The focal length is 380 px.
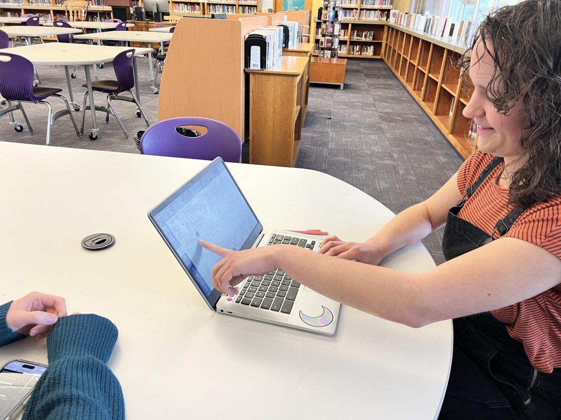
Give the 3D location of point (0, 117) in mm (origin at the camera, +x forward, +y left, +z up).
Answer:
(4203, 3096, 1020)

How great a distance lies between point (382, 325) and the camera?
0.70 m

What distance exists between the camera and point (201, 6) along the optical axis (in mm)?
8961

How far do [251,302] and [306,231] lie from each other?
30cm

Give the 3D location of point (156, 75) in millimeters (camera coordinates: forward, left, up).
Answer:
(6031, 1967, 2130)

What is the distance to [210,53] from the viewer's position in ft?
8.41

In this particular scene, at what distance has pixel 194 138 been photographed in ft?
5.50

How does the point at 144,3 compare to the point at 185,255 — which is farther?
the point at 144,3

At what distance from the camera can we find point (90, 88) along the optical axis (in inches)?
142

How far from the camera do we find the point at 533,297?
0.72m

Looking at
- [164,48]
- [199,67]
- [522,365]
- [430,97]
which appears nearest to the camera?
[522,365]

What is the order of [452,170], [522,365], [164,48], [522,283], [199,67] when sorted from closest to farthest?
[522,283] < [522,365] < [199,67] < [452,170] < [164,48]

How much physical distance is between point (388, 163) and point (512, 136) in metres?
2.87

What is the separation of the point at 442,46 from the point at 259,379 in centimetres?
506

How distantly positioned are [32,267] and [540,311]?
1.03 metres

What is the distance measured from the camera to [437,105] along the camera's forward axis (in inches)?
187

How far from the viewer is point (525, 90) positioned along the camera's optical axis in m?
0.57

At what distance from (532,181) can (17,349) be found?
2.90ft

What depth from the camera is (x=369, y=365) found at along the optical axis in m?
0.62

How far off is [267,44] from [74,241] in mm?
2206

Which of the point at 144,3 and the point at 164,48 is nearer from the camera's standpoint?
the point at 164,48

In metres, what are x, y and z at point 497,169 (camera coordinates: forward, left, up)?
(0.85, -0.49, 0.09)
